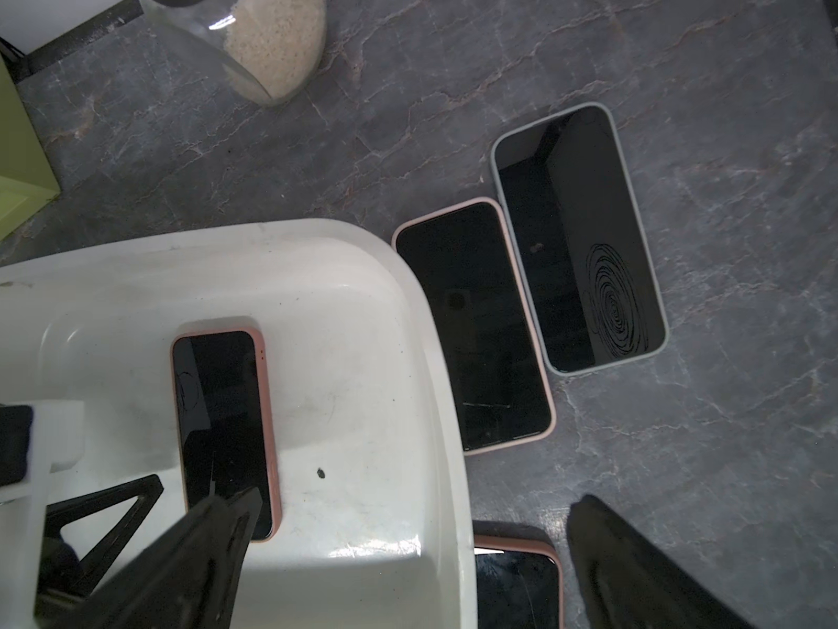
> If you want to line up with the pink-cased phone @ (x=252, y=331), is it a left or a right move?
Horizontally, the pink-cased phone @ (x=252, y=331) is offset from the gripper to the left.
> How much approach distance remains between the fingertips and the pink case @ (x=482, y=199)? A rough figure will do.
In the gripper's forward direction, the gap from the tips to the pink case @ (x=482, y=199) measures 7 in.
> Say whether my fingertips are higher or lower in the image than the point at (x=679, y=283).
The fingertips are lower in the image.
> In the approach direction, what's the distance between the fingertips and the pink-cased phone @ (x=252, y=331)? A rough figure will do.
Depth-wise, along the approach, the pink-cased phone @ (x=252, y=331) lies in front of the fingers by 7 in.
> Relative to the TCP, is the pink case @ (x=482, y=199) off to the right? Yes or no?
yes
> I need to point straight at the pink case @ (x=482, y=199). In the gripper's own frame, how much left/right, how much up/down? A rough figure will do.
In the tool frame, pointing the fingers straight at the pink case @ (x=482, y=199) calls for a shift of 2 in to the right and 2 in up.
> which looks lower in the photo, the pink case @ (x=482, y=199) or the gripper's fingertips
In the photo, the gripper's fingertips appear lower than the pink case @ (x=482, y=199).
